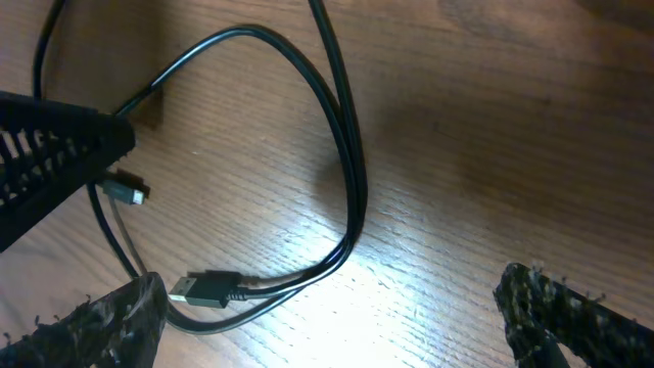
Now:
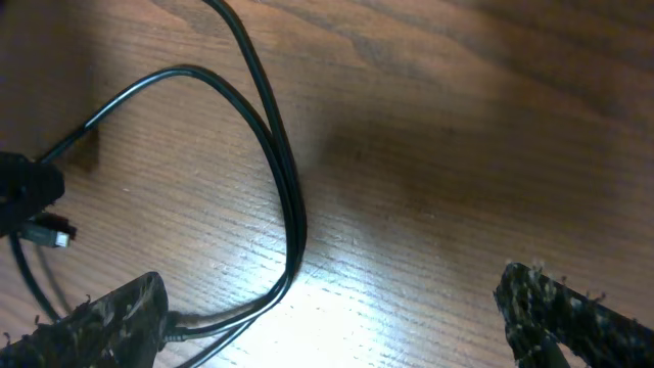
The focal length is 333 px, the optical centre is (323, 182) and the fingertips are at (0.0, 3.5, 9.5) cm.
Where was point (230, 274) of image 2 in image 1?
[292, 242]
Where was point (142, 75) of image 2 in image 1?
[207, 35]
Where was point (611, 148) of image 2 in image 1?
out of view
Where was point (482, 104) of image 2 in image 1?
[590, 70]
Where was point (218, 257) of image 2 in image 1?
[281, 224]
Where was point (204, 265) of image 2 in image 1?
[267, 231]
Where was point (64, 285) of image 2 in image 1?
[138, 239]
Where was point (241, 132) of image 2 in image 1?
[310, 98]
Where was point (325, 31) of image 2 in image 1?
out of view
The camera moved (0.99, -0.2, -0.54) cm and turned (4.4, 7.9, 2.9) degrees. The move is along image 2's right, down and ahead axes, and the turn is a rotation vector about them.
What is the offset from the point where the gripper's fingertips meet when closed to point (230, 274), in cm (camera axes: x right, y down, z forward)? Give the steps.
Match in image 1: (292, 242)
Lens distortion: small
Without the rotation = (292, 242) rotated by (-4.4, -7.9, -2.9) degrees = (248, 273)
Disparity in x = 248 − 230 = 18 px
Pixels from centre = 248 − 323 = -75 px
Depth = (focal length × move right − pixels from centre × move ahead) / disparity = (333 × 0.99 − (-75) × (-0.54)) / 18 = (329.67 − 40.5) / 18 = 289.17 / 18 = 16.1 cm
Right of the camera = (x − centre x) × depth / focal length = (230 − 323) × 16.1 / 333 = -4.5 cm
Down from the camera = (y − centre y) × depth / focal length = (274 − 182) × 16.1 / 333 = 4.4 cm
Offset = (right, down, depth) − fingertips = (-4.5, 4.4, 16.1) − (0.0, 3.5, 9.5) = (-4.5, 0.9, 6.6) cm
Between the fingers? no
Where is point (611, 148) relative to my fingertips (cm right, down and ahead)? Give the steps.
Match in image 1: out of view, so can't triangulate
Depth by eye ≈ 12.4 cm
Right of the camera ≈ 10.9 cm
Down from the camera ≈ -1.3 cm
Offset = (right, down, depth) − fingertips = (10.9, -1.3, 12.4) − (0.0, 3.5, 9.5) = (10.9, -4.8, 2.9) cm
Between the fingers? no
